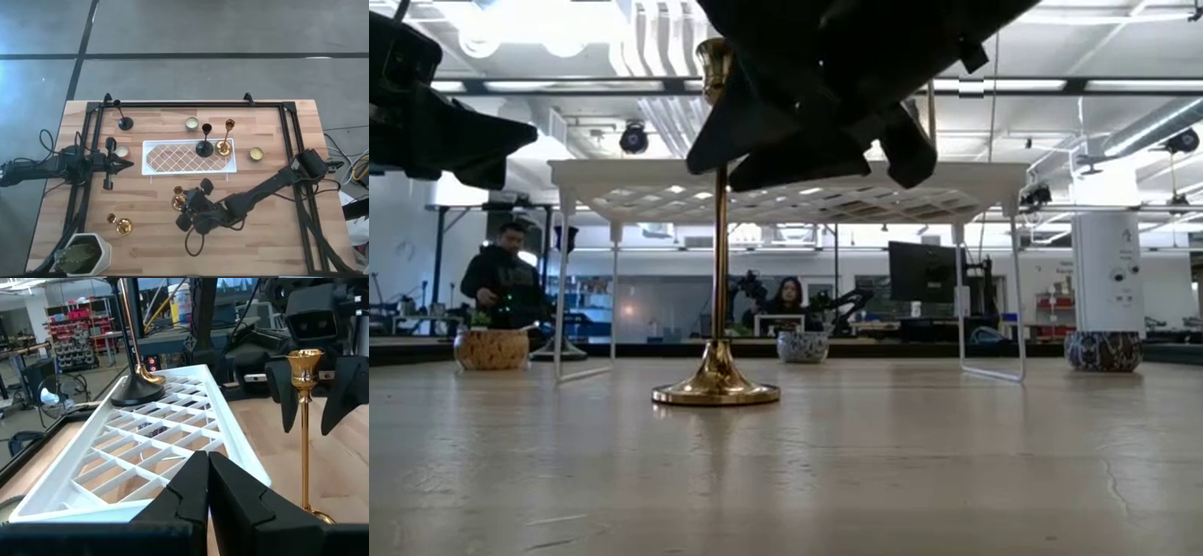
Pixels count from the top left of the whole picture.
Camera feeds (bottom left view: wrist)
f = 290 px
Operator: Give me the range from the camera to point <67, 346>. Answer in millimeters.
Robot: 4128 millimeters
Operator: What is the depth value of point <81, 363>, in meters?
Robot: 4.225 meters
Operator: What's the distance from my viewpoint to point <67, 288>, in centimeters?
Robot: 410.1 centimeters
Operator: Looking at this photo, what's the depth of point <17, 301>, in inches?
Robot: 158.0 inches
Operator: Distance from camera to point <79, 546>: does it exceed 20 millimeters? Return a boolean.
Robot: True
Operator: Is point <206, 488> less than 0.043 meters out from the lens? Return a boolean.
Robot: False
